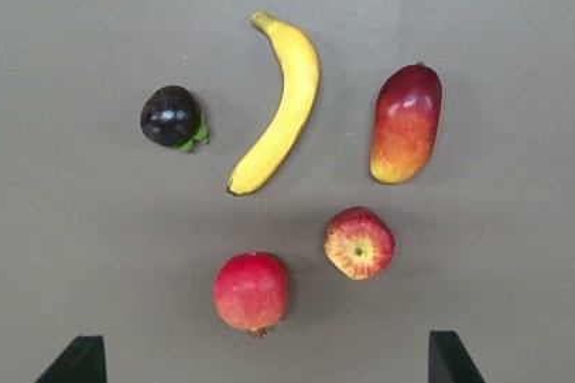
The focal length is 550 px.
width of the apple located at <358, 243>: 70 millimetres
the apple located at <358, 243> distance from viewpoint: 533 millimetres
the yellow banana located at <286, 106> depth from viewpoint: 548 millimetres
